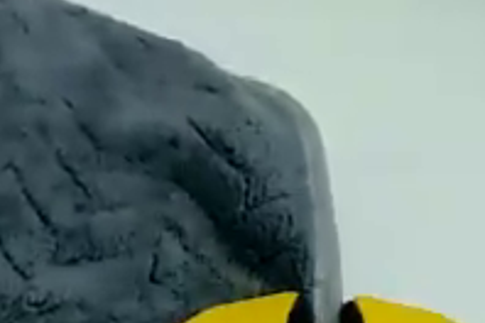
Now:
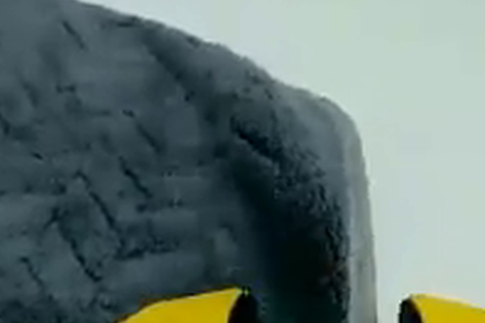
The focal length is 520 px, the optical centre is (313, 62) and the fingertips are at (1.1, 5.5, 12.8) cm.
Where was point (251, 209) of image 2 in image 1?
[201, 213]
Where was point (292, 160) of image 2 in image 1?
[247, 160]
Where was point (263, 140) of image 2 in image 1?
[215, 138]
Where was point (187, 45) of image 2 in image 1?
[137, 39]
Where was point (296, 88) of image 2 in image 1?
[253, 85]
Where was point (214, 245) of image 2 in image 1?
[159, 252]
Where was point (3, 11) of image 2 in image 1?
out of view
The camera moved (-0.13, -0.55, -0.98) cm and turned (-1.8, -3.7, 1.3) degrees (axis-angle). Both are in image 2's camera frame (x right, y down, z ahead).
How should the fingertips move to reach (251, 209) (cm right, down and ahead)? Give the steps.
Same point in image 1: (201, 213)
Lens distortion: too large to triangulate
Estimated depth ~ 14.5 cm
Right of the camera = (x - centre x) * depth / focal length = (251 - 313) * 14.5 / 520 = -1.7 cm
Down from the camera = (y - centre y) * depth / focal length = (209 - 62) * 14.5 / 520 = 4.1 cm
Offset = (right, down, depth) - fingertips = (-1.7, 4.1, 14.5) - (1.1, 5.5, 12.8) = (-2.8, -1.4, 1.7) cm
Between the fingers? no
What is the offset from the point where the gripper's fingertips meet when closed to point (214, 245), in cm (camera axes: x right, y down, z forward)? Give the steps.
Same point in image 1: (159, 252)
Lens distortion: too large to triangulate
Estimated depth ~ 13.4 cm
Right of the camera ~ -2.7 cm
Down from the camera ~ 5.0 cm
Offset = (right, down, depth) - fingertips = (-2.7, 5.0, 13.4) - (1.1, 5.5, 12.8) = (-3.8, -0.5, 0.6) cm
Between the fingers? maybe
